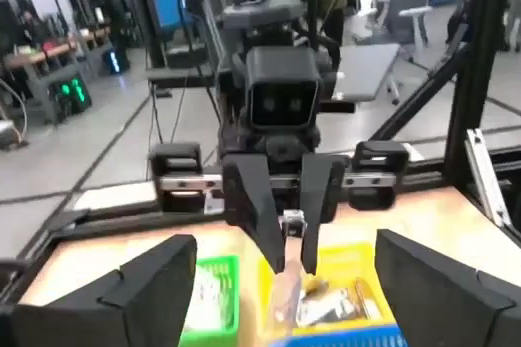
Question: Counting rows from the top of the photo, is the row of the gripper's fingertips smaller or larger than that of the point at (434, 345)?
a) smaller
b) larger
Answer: a) smaller

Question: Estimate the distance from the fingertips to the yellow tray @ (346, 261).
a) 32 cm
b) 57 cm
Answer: a) 32 cm

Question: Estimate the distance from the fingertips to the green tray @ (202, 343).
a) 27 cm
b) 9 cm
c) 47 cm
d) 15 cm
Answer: a) 27 cm

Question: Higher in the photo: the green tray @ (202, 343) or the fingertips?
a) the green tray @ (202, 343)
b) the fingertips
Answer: b) the fingertips

